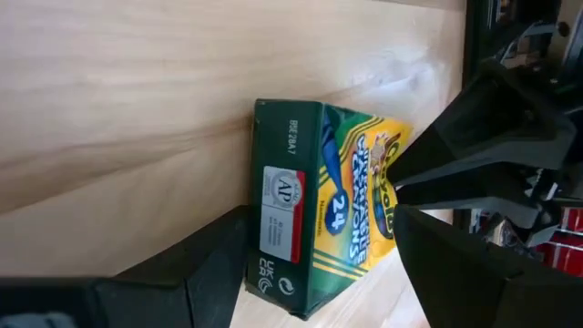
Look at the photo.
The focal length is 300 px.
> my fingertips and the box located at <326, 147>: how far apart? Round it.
1 inch
